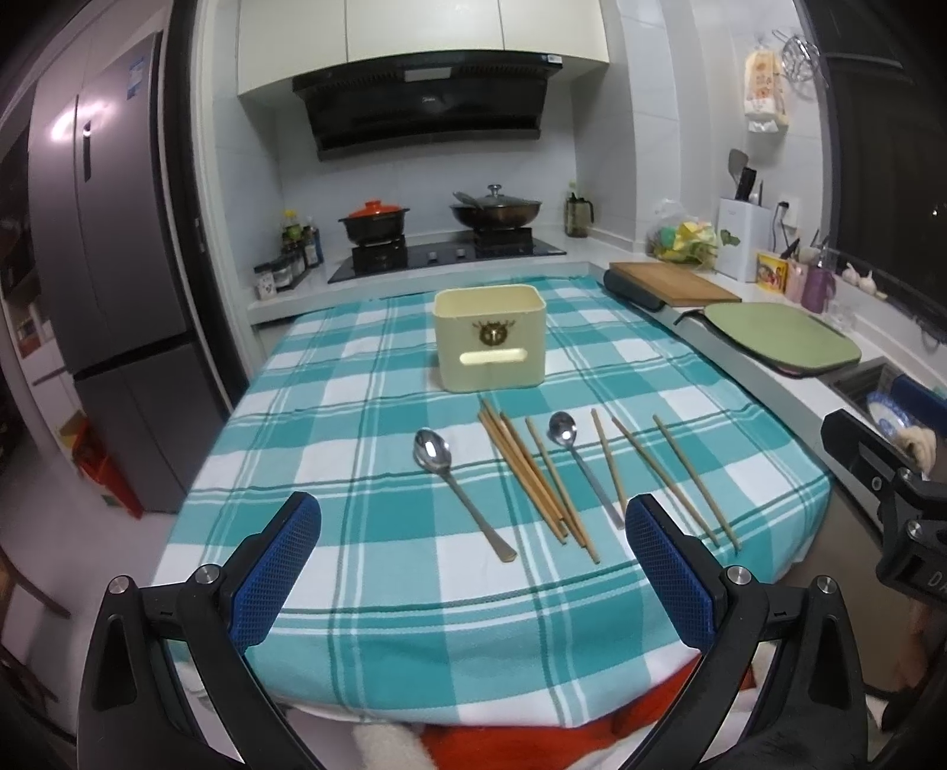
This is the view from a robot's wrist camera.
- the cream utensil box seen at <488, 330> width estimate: 0.15 m
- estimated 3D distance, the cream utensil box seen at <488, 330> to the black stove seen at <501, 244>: 0.80 m
